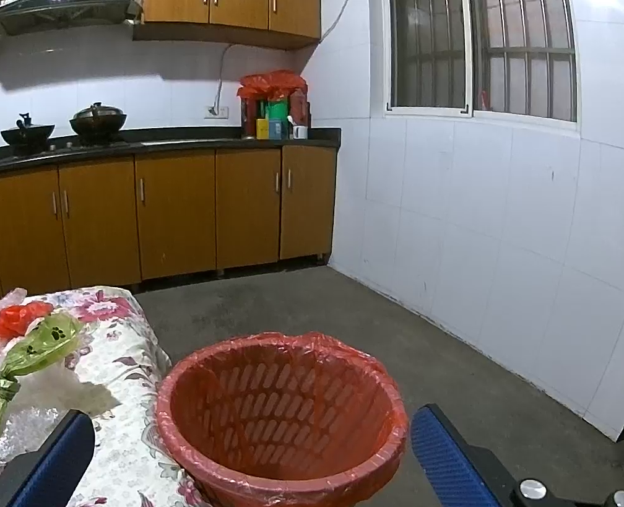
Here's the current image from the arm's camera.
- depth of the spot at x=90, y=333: 0.49 metres
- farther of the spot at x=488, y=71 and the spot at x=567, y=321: The spot at x=488, y=71
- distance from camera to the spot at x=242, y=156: 1.94 metres
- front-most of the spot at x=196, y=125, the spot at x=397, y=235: The spot at x=397, y=235
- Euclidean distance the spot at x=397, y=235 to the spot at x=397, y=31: 1.16 metres
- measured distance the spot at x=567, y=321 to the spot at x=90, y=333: 1.43 metres
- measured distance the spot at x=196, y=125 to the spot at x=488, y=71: 1.74 metres
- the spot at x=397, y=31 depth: 1.86 metres
